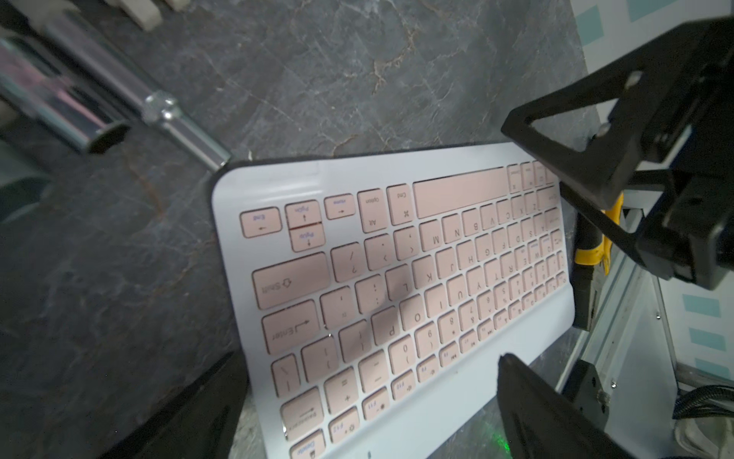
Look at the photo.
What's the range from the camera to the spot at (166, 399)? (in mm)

Roughly 86 mm.

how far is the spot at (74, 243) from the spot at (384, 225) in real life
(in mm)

Roughly 109 mm in a straight line.

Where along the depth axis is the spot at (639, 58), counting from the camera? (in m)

Maybe 0.112 m.

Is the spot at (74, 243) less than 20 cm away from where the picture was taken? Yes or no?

Yes

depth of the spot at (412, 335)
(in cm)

The spot at (412, 335) sits about 13.8 cm away.

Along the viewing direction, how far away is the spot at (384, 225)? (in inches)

It's about 5.1 in away.

